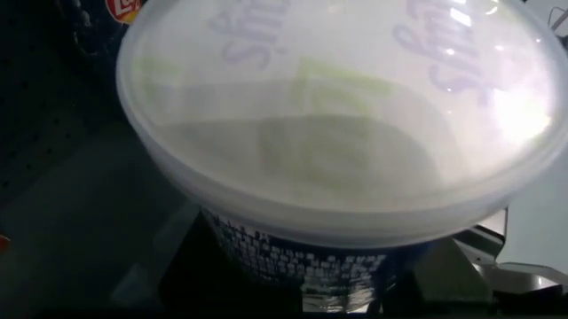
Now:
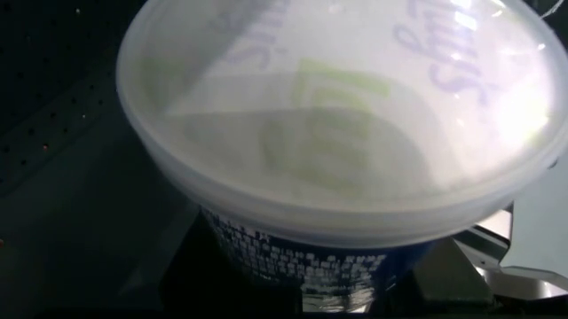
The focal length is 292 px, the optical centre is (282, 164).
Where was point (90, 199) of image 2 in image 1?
[92, 201]
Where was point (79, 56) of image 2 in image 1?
[81, 65]
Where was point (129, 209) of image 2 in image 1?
[128, 209]
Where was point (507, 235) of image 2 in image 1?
[502, 232]
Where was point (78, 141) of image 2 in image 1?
[80, 146]
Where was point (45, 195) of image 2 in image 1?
[49, 197]
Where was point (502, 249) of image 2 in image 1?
[497, 245]
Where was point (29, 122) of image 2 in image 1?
[34, 128]
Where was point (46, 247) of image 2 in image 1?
[50, 246]
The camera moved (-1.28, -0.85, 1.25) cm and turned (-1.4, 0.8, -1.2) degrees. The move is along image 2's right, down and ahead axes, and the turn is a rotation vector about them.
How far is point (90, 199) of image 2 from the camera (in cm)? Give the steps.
Match in image 1: (92, 201)
Lens distortion: small
With the camera's turn undone = (92, 201) rotated by (1.4, -0.8, 1.2) degrees = (86, 190)
Parallax in y = 190 - 199 = -9 px, too small to triangulate
Depth ≈ 29.2 cm
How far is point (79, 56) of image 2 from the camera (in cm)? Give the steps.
Match in image 1: (81, 65)
Lens distortion: small
With the camera's turn undone = (81, 65) rotated by (1.4, -0.8, 1.2) degrees = (75, 52)
Parallax in x = 75 - 79 = -4 px, too small to triangulate
Depth ≈ 29.5 cm
